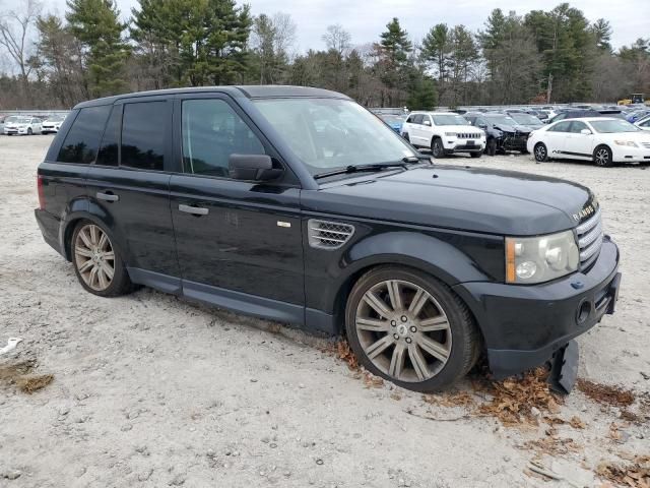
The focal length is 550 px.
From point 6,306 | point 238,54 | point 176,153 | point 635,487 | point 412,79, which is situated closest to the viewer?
point 635,487

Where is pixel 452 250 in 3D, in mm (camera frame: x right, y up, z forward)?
(699, -36, 3012)

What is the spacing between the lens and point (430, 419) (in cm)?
309

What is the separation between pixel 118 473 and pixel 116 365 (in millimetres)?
1232

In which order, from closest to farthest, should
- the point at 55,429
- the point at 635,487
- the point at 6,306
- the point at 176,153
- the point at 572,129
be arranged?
the point at 635,487 < the point at 55,429 < the point at 176,153 < the point at 6,306 < the point at 572,129

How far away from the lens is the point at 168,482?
263 centimetres

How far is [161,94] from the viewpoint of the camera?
14.6 ft

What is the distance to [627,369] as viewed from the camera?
143 inches

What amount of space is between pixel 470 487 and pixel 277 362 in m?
1.63

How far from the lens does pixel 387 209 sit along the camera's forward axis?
3.21 m

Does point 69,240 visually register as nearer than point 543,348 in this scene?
No

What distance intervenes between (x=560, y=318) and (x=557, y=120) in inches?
707

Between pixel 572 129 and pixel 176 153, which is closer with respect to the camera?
pixel 176 153

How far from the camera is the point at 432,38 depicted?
261 ft

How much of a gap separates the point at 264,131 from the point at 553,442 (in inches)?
100

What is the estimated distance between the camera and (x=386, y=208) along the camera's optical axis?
3217 mm

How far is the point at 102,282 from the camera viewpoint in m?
5.06

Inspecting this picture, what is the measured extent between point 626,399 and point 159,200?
11.4 feet

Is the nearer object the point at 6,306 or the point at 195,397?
the point at 195,397

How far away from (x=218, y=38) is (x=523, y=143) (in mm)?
42884

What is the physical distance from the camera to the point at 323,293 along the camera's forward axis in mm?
3531

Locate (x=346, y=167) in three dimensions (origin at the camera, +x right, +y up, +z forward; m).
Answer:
(0.15, 0.54, 3.86)

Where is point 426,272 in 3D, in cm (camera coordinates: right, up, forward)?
(58, -17, 313)
